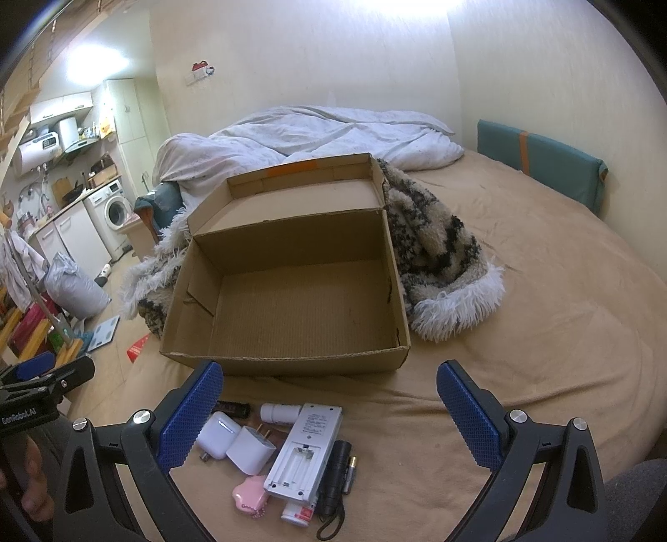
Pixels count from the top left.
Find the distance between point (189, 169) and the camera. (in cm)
58.0 cm

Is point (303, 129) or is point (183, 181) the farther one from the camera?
Point (303, 129)

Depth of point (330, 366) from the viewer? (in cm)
26.7 cm

